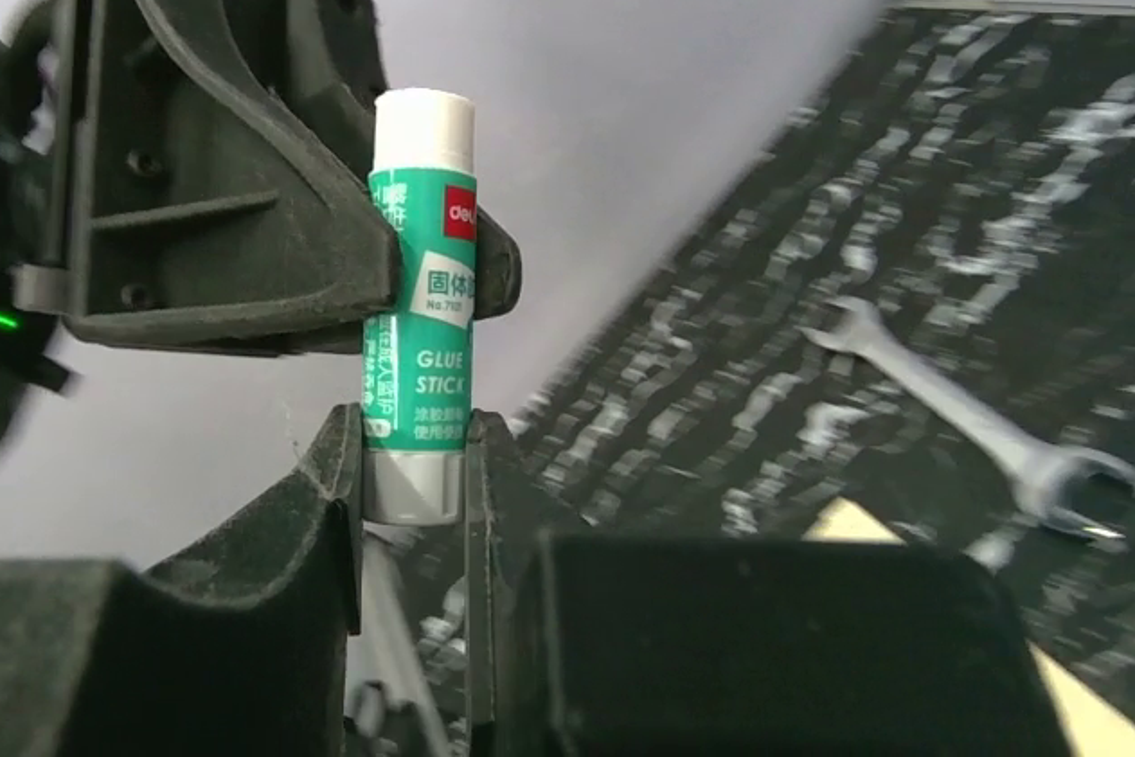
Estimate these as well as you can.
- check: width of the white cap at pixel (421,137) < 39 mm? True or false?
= true
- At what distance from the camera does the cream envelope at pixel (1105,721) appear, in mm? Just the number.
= 334
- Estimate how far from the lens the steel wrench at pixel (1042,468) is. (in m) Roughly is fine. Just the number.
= 0.40
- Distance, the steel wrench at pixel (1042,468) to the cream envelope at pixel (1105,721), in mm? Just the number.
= 120
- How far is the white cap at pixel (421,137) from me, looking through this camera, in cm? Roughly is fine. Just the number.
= 13
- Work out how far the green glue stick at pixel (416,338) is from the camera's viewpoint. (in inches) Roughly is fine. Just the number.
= 5
